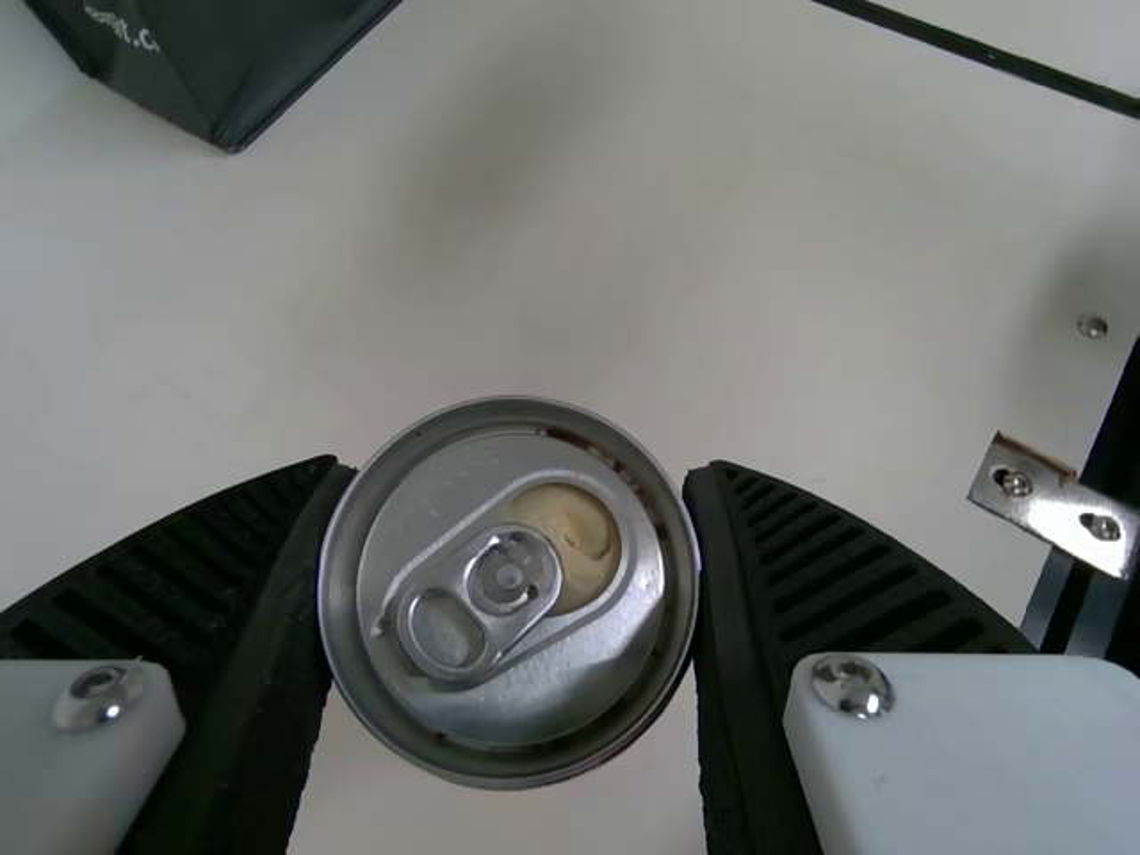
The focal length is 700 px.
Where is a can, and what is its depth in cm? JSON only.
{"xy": [512, 560], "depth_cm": 10.0}
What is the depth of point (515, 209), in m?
0.380
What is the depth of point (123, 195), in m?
0.390
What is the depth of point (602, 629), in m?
0.100
